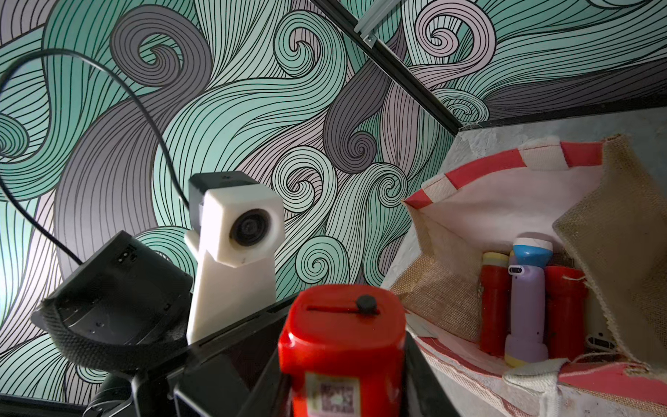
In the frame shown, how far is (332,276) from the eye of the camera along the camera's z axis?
0.710 m

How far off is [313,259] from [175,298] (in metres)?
0.505

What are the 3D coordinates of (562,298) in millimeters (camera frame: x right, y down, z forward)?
(308, 113, 321)

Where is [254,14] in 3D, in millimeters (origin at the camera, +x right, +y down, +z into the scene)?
(-166, -387, 529)

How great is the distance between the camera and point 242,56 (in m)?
0.536

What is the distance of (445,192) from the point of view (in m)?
0.354

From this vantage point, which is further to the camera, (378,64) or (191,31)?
(378,64)

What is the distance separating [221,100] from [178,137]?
0.116m

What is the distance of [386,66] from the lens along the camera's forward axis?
2.087ft

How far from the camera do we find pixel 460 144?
0.689 meters

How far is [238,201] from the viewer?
0.411ft

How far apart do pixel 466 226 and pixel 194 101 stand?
0.575 meters

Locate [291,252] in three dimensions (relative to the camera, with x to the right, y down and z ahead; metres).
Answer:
(-0.108, 0.106, 0.654)

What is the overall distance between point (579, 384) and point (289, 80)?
2.069 ft

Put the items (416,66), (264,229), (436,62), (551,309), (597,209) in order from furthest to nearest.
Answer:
1. (416,66)
2. (436,62)
3. (551,309)
4. (597,209)
5. (264,229)

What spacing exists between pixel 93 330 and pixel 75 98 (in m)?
0.497

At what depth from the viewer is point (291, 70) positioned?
1.896 feet

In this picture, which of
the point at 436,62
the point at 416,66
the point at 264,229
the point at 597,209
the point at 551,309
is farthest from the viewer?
the point at 416,66

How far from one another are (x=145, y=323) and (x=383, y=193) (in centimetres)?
63.1

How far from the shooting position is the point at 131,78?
1.581 feet

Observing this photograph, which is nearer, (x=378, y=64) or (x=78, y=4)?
(x=78, y=4)

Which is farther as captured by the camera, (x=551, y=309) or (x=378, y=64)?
(x=378, y=64)

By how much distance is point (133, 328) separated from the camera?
0.563ft
